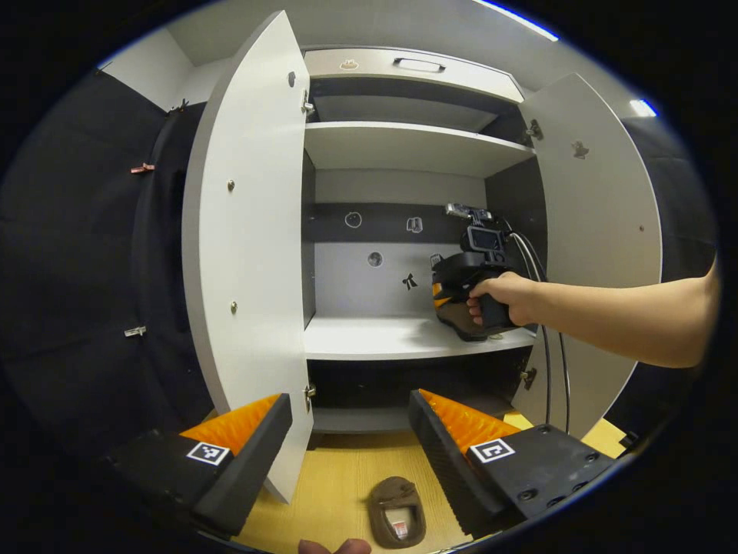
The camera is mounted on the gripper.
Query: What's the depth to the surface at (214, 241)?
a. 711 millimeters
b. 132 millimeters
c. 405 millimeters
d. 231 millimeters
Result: b
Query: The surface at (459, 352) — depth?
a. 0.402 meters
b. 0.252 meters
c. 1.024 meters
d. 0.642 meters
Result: a
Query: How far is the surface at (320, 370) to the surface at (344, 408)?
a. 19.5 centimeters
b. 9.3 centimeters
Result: a
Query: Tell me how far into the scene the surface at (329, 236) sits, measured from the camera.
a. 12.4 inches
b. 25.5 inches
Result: b
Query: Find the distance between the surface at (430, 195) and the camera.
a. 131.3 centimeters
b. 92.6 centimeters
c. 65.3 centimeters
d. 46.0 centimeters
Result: c
